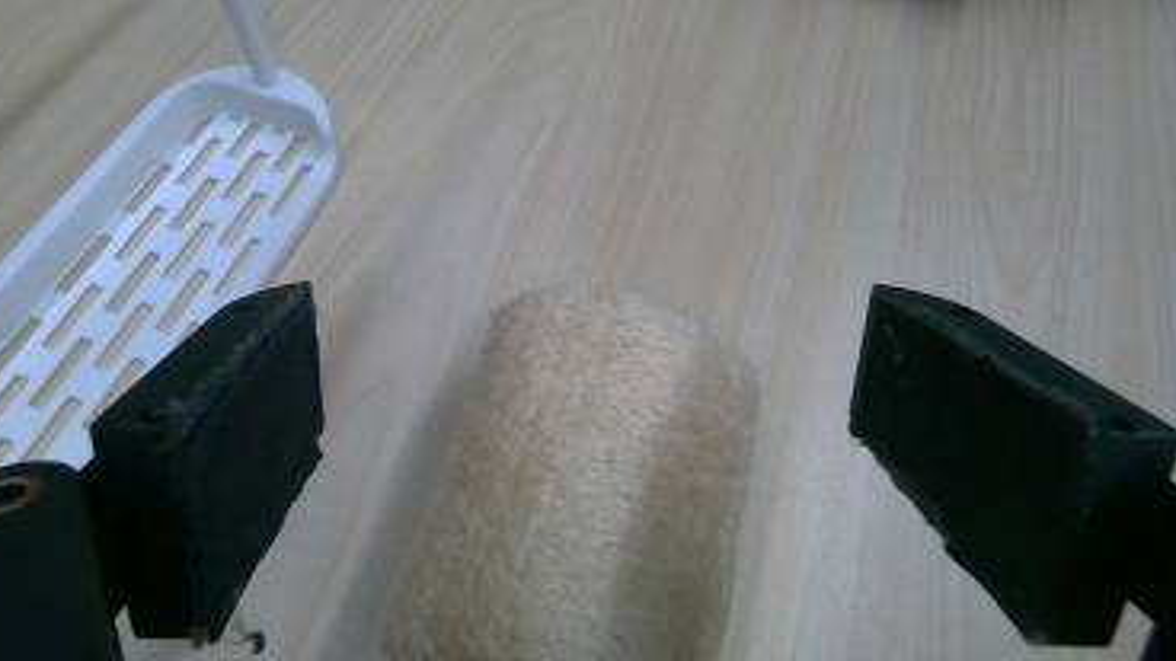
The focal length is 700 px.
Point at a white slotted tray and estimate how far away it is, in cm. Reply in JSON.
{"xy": [170, 231], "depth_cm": 21.9}
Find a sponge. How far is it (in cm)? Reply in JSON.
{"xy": [567, 563], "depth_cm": 11.5}
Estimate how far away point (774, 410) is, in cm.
19.2
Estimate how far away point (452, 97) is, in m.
0.25
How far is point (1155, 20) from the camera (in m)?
0.28
